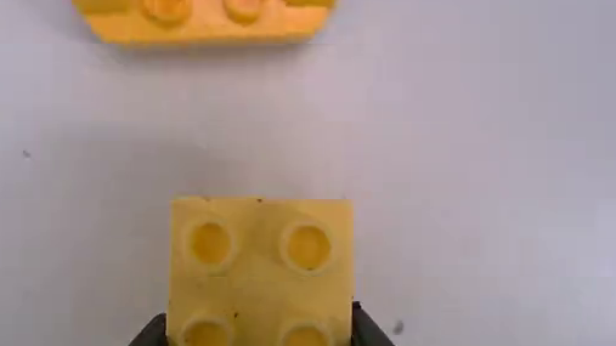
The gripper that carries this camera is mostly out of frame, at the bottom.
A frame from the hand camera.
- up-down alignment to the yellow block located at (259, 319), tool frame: 1.2 cm up
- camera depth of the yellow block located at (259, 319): 8.3 cm
